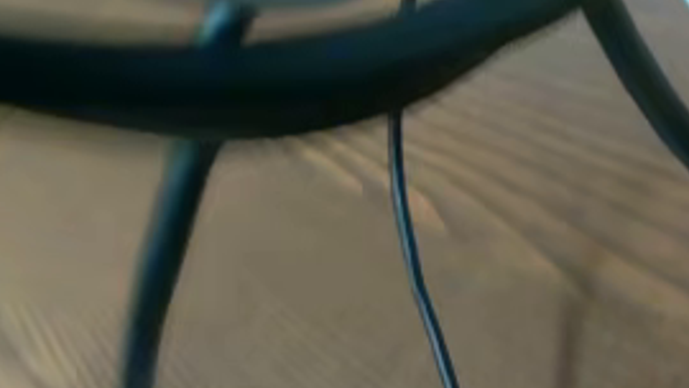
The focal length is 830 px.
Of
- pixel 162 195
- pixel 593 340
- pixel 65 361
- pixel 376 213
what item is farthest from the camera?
pixel 162 195

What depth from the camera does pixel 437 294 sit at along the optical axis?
1.154 feet

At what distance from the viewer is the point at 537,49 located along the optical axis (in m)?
0.429

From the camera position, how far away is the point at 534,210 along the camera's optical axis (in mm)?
358

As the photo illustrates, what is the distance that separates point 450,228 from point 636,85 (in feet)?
0.321

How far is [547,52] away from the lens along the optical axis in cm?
42.5

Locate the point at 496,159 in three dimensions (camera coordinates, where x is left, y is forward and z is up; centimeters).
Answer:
(-6.7, 39.0, 1.5)

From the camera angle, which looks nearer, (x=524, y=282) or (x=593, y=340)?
(x=593, y=340)

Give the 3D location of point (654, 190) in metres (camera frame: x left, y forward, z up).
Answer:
(-0.117, 0.336, 0.000)

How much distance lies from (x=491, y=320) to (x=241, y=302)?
0.440ft

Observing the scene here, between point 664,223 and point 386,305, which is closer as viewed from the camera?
point 664,223

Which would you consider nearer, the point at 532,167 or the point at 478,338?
the point at 478,338

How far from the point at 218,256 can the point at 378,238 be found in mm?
99

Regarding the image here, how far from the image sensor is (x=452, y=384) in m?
0.317

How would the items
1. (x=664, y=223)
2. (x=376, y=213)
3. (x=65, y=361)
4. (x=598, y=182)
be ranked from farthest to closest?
1. (x=65, y=361)
2. (x=376, y=213)
3. (x=598, y=182)
4. (x=664, y=223)

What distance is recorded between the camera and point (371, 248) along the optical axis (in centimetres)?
39.0

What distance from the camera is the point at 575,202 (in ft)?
1.149

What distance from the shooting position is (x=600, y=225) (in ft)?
1.104

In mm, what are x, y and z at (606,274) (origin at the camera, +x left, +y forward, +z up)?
(-95, 319, -31)

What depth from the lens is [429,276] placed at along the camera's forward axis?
36.1cm

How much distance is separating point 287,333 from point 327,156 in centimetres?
11.5

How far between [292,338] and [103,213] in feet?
0.728

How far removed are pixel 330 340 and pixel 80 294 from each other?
20.1 cm
